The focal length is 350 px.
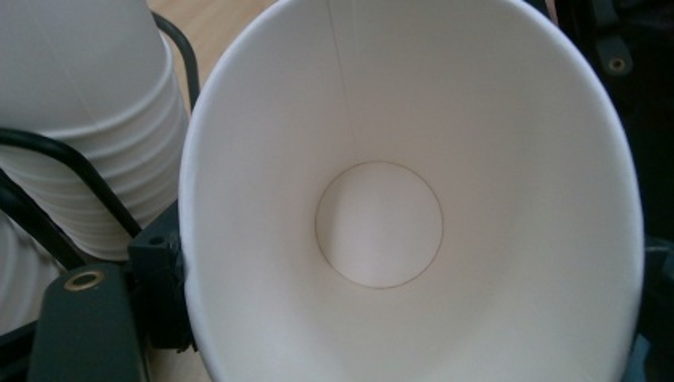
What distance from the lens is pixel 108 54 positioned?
0.413 ft

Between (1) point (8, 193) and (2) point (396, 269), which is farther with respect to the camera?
(2) point (396, 269)

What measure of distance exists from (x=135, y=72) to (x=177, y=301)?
11.2 cm

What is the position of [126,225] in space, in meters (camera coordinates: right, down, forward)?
(-0.110, 0.018, 0.179)

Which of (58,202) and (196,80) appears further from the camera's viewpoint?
(196,80)

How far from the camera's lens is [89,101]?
0.422 ft

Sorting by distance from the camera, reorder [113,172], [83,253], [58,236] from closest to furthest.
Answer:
[58,236] → [113,172] → [83,253]

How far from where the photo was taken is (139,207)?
0.182 meters

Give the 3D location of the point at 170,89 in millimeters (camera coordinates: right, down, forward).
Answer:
(-79, -48, 164)

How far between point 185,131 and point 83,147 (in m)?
0.057

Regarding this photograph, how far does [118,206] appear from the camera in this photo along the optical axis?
0.166m

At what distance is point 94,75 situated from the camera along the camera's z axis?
12.5cm

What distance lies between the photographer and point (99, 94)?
0.426 ft

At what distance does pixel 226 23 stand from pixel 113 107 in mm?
318

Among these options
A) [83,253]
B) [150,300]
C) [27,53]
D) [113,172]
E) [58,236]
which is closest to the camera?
[150,300]

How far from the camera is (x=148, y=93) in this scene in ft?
0.485

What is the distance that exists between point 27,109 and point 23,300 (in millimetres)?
66

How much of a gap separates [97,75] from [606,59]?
0.645 ft

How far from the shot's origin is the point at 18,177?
152mm

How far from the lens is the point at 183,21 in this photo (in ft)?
1.297

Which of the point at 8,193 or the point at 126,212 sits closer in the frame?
the point at 8,193

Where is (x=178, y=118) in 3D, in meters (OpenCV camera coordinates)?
(-0.082, -0.038, 0.179)

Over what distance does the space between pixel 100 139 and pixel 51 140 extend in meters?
0.016
